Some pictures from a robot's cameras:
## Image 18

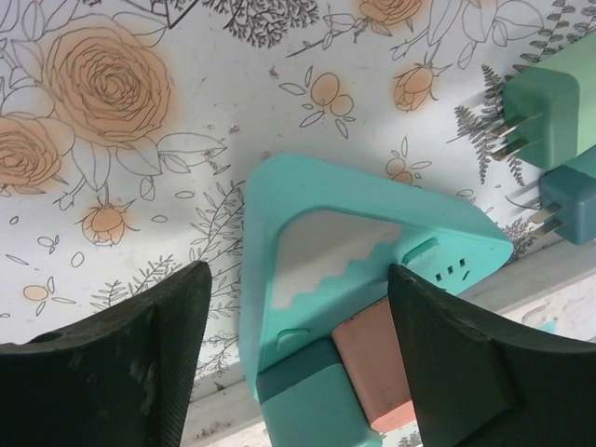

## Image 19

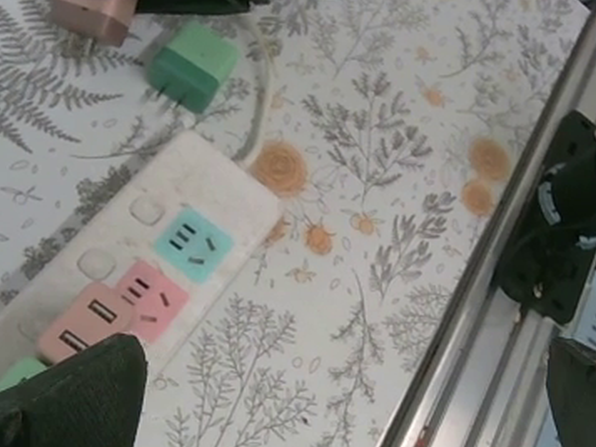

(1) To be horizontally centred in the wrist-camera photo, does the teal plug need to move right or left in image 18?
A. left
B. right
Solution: A
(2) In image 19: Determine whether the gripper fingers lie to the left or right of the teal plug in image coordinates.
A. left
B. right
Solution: B
